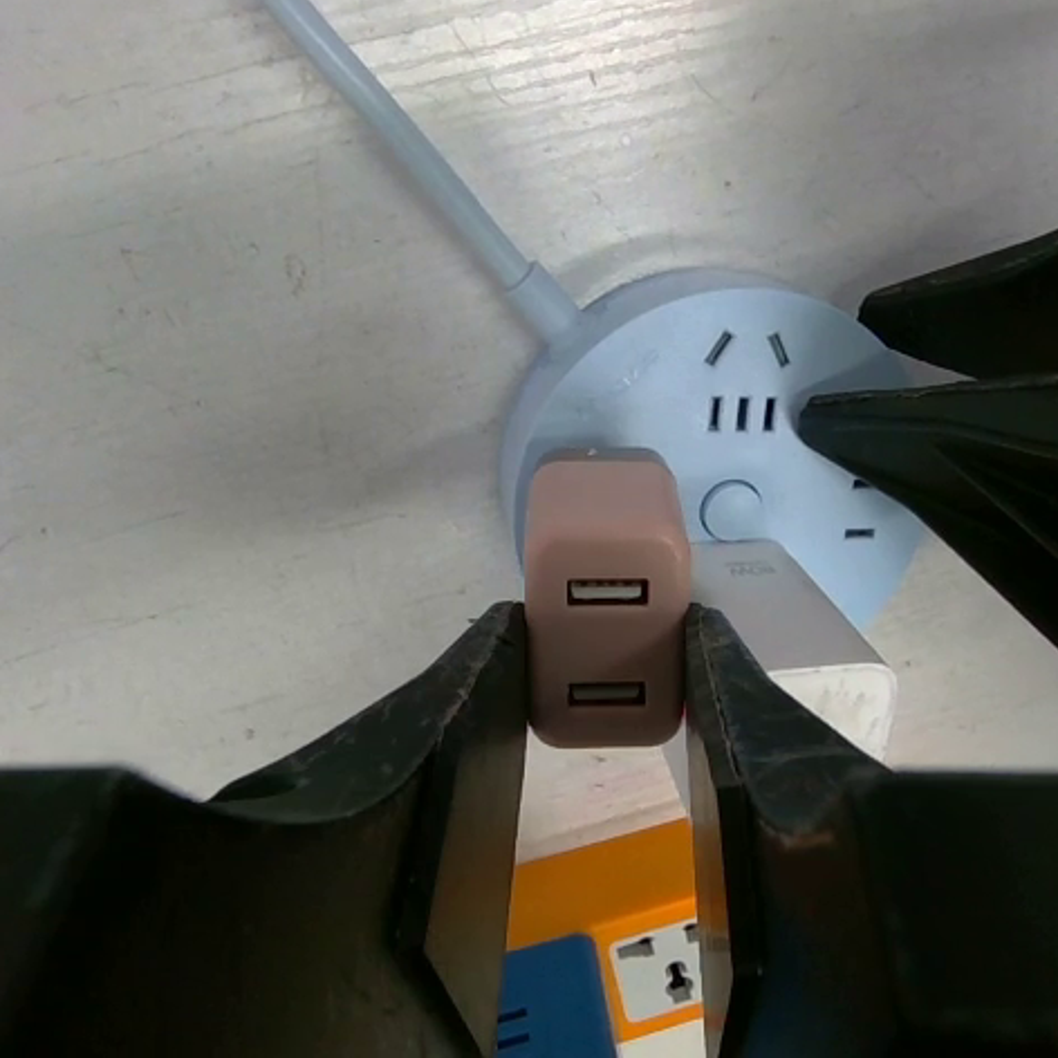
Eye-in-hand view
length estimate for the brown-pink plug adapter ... 52 mm
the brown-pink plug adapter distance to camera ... 132 mm
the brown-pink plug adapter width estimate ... 25 mm
